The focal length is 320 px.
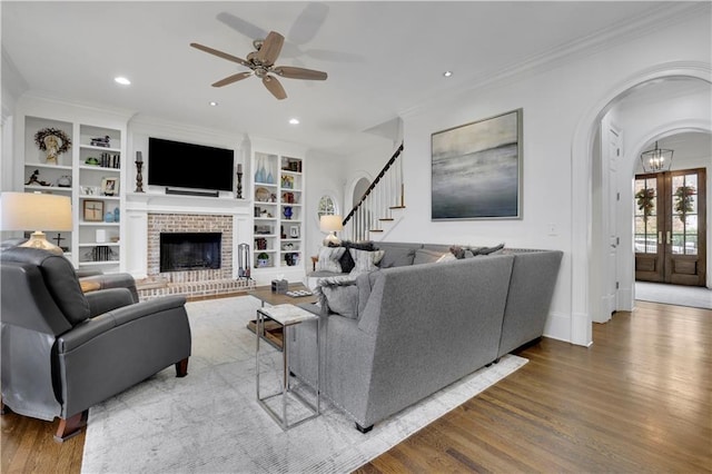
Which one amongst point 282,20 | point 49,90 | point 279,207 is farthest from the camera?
point 279,207

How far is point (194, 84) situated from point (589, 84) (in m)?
4.40

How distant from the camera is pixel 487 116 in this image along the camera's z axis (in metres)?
3.86

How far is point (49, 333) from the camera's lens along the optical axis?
5.45 ft

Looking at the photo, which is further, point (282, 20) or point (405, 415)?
point (282, 20)

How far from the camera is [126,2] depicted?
255cm

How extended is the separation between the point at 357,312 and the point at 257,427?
85 cm

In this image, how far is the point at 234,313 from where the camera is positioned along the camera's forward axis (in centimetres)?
427

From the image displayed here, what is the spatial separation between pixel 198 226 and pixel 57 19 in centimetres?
354

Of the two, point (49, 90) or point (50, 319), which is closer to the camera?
point (50, 319)

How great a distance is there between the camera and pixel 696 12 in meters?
2.52

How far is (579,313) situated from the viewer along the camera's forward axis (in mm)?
3104

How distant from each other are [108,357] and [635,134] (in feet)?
20.1

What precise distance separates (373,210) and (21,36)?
4.77 metres

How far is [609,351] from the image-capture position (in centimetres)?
294

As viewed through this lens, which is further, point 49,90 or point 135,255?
point 135,255

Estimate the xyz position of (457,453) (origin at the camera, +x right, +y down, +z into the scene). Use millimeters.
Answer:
(507, 1078, 1601)

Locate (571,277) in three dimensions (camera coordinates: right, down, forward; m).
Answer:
(2.12, 0.40, 3.17)

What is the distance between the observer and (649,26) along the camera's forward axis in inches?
106

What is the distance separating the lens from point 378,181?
5.73m

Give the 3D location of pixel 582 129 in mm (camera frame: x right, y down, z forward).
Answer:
(2178, -1033, 3092)

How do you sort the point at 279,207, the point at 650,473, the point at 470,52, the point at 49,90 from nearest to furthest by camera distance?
the point at 650,473 < the point at 470,52 < the point at 49,90 < the point at 279,207

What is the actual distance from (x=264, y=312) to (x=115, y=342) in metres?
0.89
